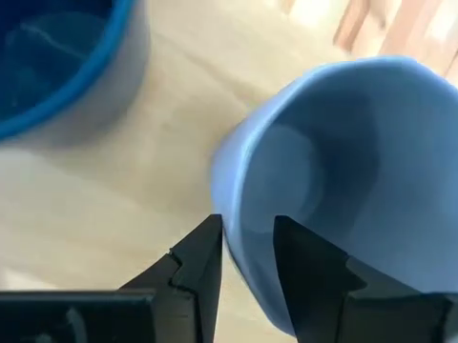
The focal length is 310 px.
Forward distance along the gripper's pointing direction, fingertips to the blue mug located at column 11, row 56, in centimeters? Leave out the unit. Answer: 7.3
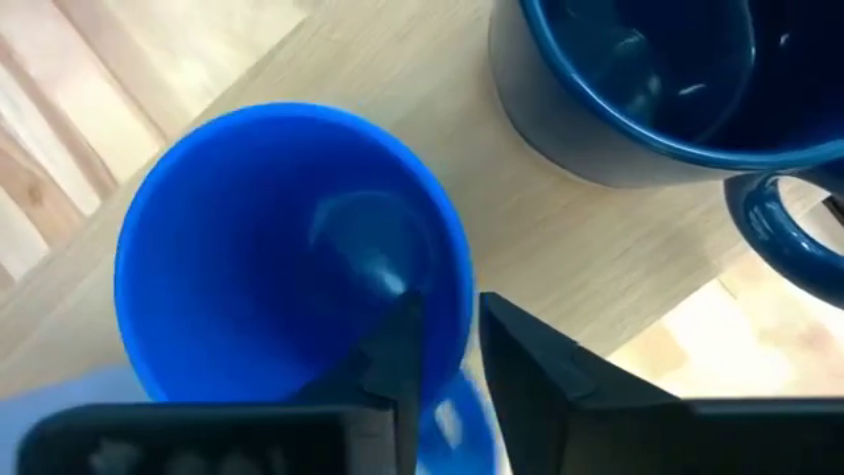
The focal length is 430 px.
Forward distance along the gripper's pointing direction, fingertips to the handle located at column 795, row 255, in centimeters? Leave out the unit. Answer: 2.7
